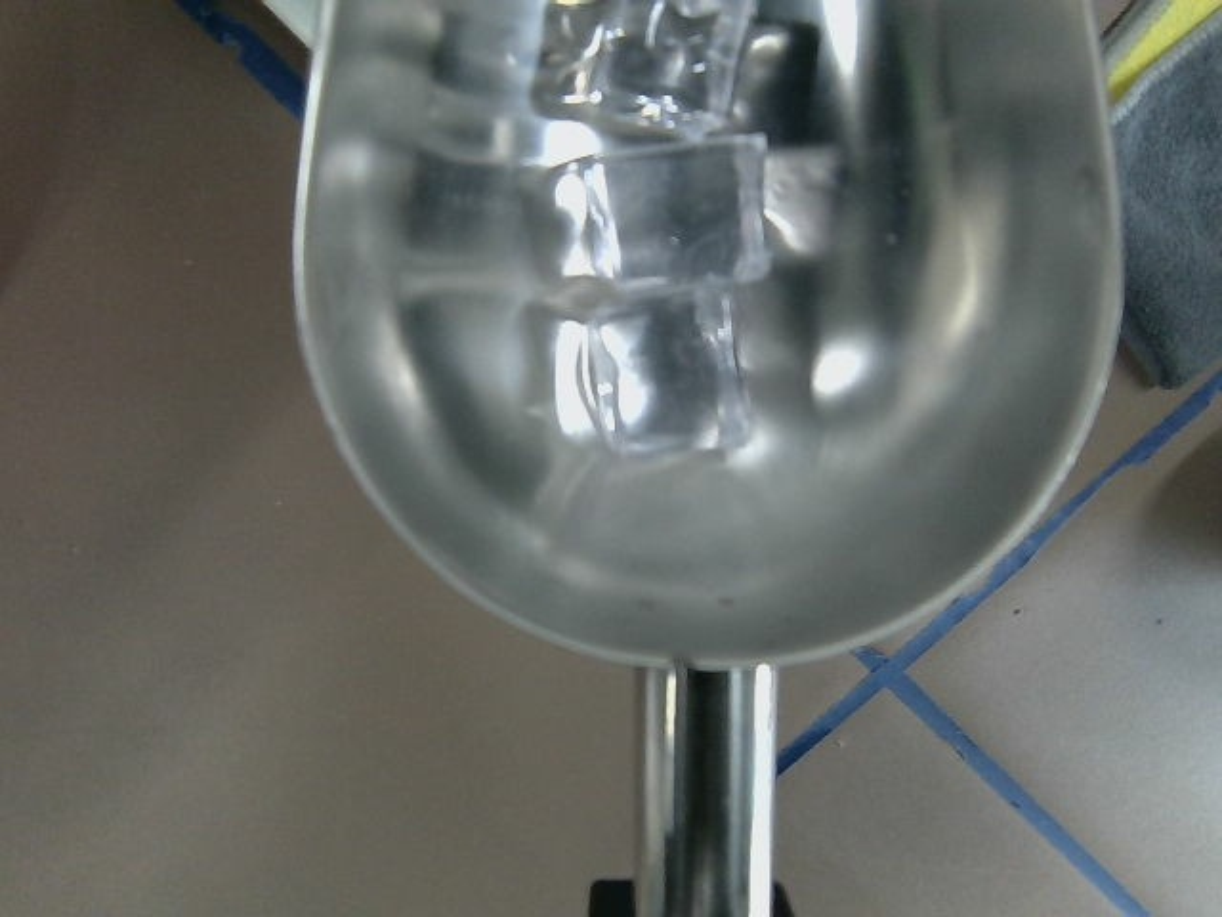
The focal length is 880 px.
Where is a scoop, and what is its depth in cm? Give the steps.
Location: (711, 310)
Edge pixels: (348, 458), (1072, 458)
Size in the image = 1072 - 348 = 724 px
Real size ≈ 8.5 cm
Distance from the camera = focal length × real size / size in the image = 880 × 8.5 / 724 = 10.3 cm
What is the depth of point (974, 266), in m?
0.111
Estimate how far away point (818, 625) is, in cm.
10.1
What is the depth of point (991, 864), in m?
0.427
